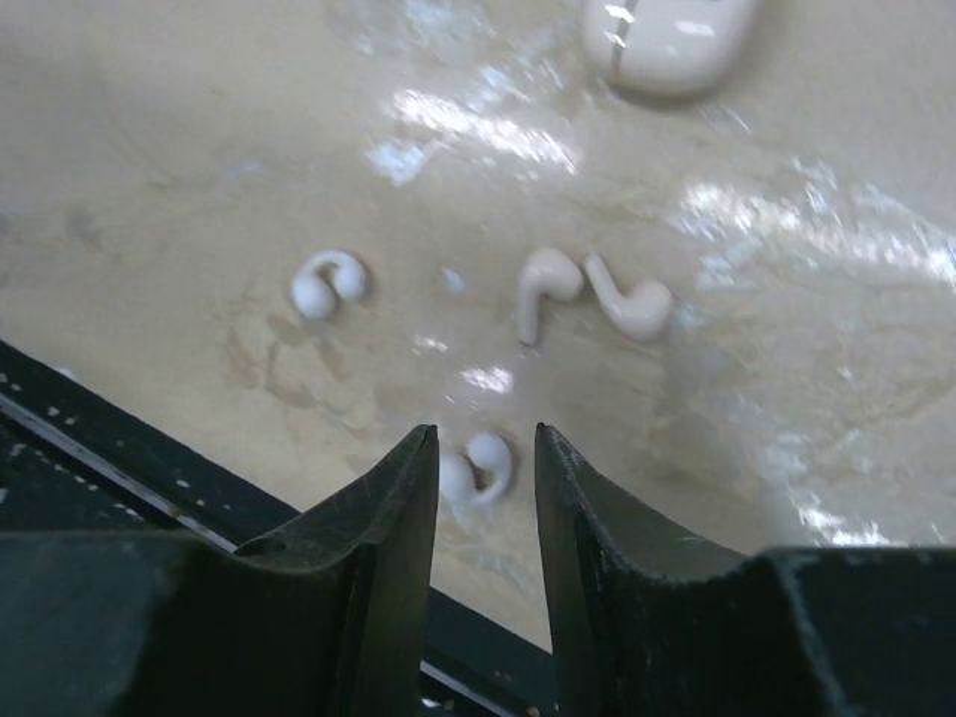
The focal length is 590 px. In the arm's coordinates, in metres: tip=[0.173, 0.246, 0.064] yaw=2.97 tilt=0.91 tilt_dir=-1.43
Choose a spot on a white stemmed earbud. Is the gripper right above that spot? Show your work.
White stemmed earbud: pixel (314, 298)
Where the gripper would land: (541, 417)
Error right in the image ≈ -0.079 m
Error up in the image ≈ 0.041 m
Image right, in the arm's axes = (cos(yaw), sin(yaw)) = (cos(2.97), sin(2.97)) = (-0.985, 0.171)
Image up, in the arm's axes = (-sin(yaw), cos(yaw)) = (-0.171, -0.985)
Move = error right * image right + error up * image up = -0.079 * (-0.985, 0.171) + 0.041 * (-0.171, -0.985) = (0.071, -0.054) m
Target = tip + move = (0.173, 0.246) + (0.071, -0.054) = (0.244, 0.192) m
Length of the move = sqrt(0.071^2 + (-0.054)^2) = 0.089 m
Lined up (within 0.02 m)? 0.089 >= 0.02, so no
